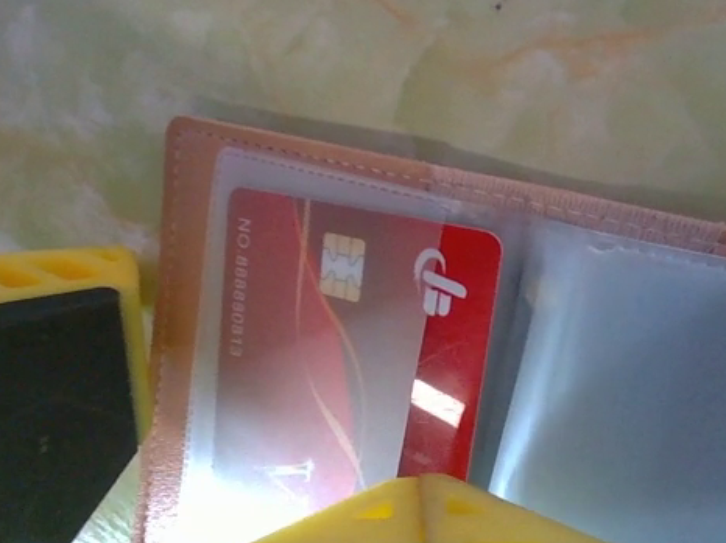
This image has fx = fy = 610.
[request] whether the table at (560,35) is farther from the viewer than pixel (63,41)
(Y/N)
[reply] N
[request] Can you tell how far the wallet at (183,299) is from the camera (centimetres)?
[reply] 13.7 cm
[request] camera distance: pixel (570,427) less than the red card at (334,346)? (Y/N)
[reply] Y
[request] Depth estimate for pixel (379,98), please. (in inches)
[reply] 4.2 in
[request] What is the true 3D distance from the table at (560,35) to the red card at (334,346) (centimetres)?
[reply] 6.8 cm
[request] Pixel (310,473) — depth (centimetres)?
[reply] 12.6 cm
